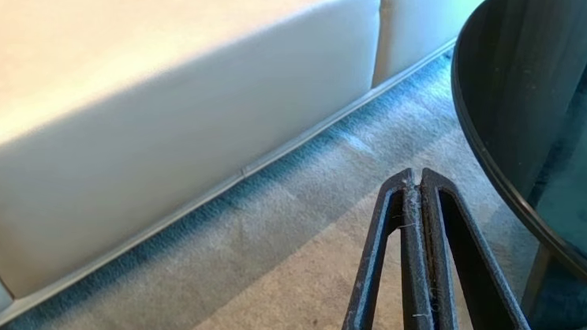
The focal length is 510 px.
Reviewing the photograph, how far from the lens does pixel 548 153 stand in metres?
0.557

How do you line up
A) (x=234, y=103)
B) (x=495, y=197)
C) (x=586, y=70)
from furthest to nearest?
(x=495, y=197), (x=234, y=103), (x=586, y=70)

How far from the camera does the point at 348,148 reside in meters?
1.251

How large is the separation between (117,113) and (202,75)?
5.25 inches

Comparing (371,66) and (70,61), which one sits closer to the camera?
(70,61)

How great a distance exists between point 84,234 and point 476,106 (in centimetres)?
57.8

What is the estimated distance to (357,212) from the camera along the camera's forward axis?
1.091m

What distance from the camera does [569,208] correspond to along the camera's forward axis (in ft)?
1.616

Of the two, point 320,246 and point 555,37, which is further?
point 320,246

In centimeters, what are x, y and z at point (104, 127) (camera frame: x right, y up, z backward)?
(-23.9, 4.5, -72.4)

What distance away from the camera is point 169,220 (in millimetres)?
915

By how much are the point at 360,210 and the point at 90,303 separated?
21.14 inches

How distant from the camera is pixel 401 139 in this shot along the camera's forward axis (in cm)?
126.1

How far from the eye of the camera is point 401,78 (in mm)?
1252

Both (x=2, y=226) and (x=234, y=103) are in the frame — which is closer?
(x=2, y=226)

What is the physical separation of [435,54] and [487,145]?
79.9cm

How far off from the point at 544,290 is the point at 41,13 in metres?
0.845

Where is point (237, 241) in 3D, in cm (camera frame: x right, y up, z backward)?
(-10.5, -15.4, -104.8)

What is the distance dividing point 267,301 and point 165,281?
7.68 inches

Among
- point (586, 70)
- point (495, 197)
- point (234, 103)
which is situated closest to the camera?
point (586, 70)

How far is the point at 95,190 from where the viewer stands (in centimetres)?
76.5

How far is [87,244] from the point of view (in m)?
0.808

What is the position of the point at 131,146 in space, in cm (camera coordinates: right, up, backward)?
(-22.0, 2.2, -76.9)
